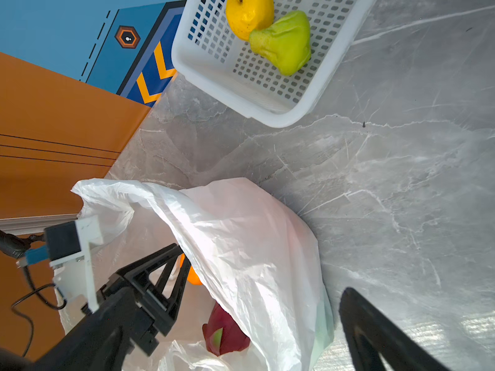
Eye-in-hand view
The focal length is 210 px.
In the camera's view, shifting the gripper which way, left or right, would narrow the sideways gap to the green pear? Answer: right
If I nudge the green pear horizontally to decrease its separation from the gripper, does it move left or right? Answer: left
